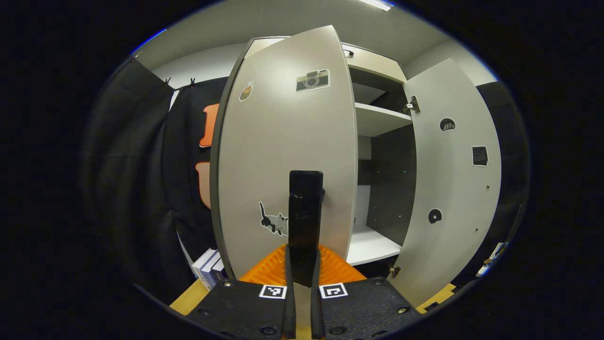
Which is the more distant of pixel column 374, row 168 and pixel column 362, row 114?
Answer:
pixel column 374, row 168
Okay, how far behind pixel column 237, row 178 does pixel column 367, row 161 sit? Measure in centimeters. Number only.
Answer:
34.5
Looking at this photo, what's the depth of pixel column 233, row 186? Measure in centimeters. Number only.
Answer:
21.6
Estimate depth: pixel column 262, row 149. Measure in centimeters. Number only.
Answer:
19.6
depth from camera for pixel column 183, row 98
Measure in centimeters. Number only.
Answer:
68.3
